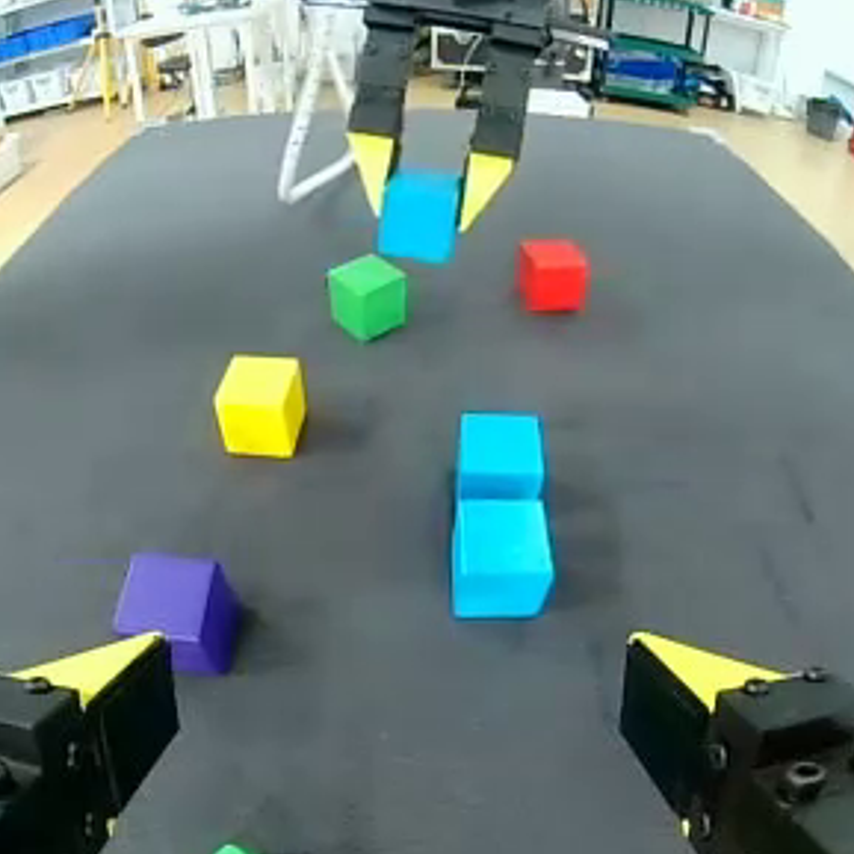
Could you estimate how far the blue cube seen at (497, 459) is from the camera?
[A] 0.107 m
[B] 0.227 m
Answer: [B] 0.227 m
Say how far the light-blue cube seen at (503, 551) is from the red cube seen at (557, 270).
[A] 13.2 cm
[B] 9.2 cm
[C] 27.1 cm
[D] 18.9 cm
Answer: [D] 18.9 cm
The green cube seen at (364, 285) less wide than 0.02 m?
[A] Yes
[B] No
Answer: [B] No
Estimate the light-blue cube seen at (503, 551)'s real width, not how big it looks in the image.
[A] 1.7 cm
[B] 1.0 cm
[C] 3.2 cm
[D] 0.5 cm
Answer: [C] 3.2 cm
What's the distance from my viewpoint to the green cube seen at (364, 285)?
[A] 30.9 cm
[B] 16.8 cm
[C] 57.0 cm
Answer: [A] 30.9 cm
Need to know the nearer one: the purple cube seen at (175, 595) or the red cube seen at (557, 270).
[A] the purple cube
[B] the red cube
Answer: [A] the purple cube
